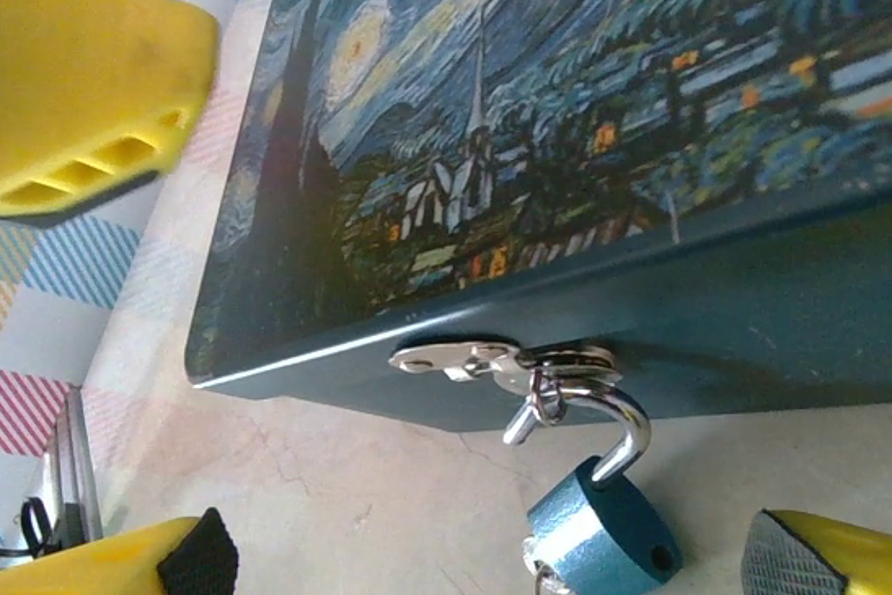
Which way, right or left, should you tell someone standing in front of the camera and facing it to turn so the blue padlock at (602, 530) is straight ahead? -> left
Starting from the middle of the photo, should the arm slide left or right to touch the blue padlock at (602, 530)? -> right
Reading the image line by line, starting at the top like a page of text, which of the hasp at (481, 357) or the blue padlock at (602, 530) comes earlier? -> the hasp
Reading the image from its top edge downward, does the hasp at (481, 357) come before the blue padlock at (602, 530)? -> yes
